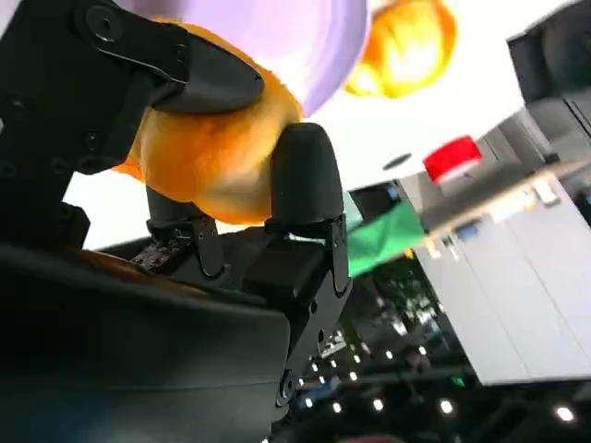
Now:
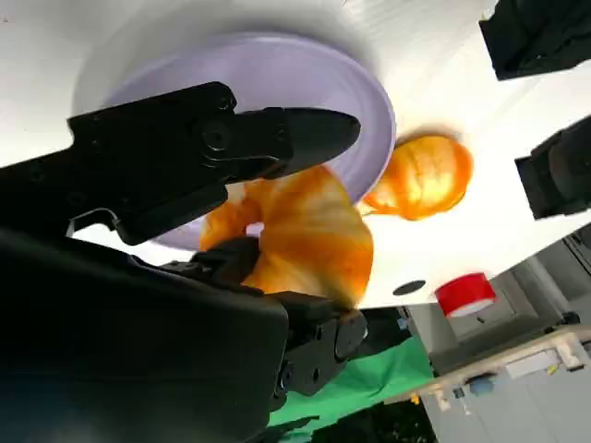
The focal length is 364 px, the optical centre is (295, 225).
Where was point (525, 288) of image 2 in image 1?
[510, 138]
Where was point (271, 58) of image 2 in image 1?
out of view
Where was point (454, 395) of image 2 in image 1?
[444, 244]
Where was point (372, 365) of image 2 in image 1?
[368, 234]
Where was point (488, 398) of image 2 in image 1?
[474, 241]
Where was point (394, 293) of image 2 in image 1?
[384, 168]
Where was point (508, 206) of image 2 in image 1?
[494, 62]
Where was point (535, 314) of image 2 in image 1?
[518, 161]
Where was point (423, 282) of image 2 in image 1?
[409, 155]
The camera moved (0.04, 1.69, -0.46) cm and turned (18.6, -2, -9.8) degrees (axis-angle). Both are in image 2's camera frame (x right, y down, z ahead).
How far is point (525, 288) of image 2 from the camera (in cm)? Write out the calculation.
Same point in image 1: (510, 138)
Lens distortion: small
Corrected for the turn = (510, 138) rotated by (-18.6, 2, 9.8) degrees = (527, 296)
Shift in y = 296 - 288 = 8 px, too small to triangulate
Depth by eye: about 167.4 cm
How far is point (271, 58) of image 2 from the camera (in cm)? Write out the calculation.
Same point in image 1: out of view, so can't triangulate
Depth by eye: about 18.5 cm
